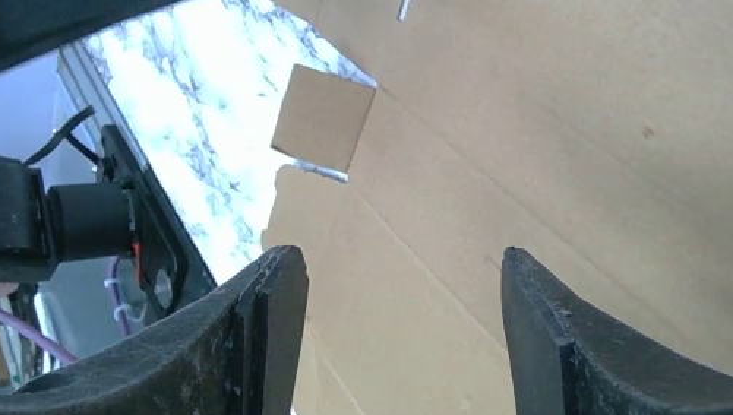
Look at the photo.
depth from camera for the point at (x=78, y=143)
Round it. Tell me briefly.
I'd say 58 centimeters.
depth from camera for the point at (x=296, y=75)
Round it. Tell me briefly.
I'd say 28 centimeters.
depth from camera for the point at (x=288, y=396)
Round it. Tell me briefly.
I'd say 13 centimeters.
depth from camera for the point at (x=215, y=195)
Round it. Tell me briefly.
I'd say 43 centimeters.
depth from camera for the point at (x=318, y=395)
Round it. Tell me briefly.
I'd say 35 centimeters.
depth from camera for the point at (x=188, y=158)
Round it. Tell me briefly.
I'd say 47 centimeters.
